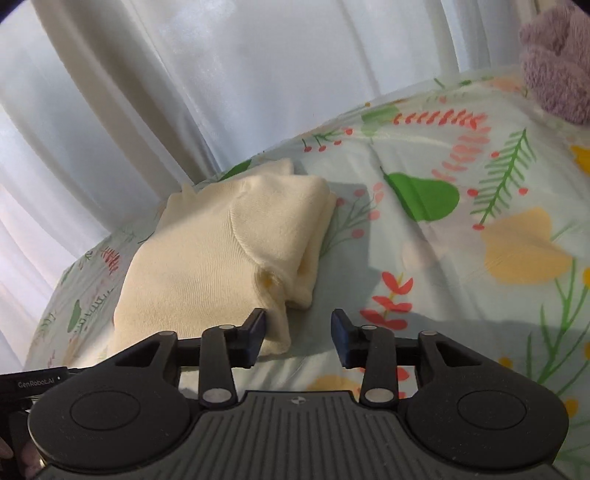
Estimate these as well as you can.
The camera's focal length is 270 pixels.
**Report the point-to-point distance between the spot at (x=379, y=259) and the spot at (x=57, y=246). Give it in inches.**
It comes to 34.8 inches.

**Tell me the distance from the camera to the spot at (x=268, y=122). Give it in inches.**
About 19.5 inches from the camera.

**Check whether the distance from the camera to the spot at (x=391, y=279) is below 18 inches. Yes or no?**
yes

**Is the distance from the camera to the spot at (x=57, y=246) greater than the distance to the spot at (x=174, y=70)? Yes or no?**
yes

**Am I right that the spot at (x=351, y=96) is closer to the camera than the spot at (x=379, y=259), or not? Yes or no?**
no

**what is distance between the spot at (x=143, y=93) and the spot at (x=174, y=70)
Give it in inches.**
approx 3.0 inches

